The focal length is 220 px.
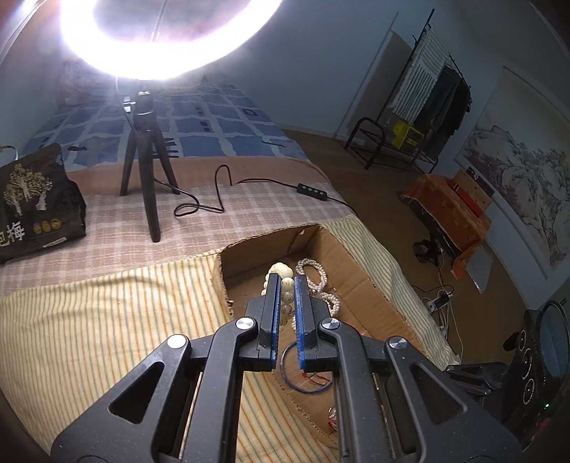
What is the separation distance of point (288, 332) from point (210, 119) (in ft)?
2.319

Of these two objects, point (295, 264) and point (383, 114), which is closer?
point (295, 264)

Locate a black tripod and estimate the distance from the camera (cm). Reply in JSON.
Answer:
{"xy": [142, 160], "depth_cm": 23.0}

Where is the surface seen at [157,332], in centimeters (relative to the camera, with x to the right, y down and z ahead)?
(-14.2, 12.0, 19.2)

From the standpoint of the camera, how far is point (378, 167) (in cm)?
189.2

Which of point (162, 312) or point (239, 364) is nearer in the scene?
point (239, 364)

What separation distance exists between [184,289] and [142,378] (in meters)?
0.214

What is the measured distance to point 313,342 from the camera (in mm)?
71

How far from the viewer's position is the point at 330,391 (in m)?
0.200

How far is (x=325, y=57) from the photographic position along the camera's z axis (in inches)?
53.40

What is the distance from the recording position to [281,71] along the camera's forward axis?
1.356 m

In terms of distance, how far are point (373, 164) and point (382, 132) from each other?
0.415m

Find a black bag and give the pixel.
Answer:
[32, 203]

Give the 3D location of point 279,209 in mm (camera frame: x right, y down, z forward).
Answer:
(-11, -28, 414)

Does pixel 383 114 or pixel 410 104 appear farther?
pixel 383 114

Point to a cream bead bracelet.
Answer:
(281, 267)

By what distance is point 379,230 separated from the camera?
1.157 m

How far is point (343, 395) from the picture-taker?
0.046 meters

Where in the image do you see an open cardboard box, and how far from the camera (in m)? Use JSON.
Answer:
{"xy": [341, 256], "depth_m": 0.300}

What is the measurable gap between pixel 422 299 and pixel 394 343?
1.047 meters

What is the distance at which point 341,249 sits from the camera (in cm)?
30.0
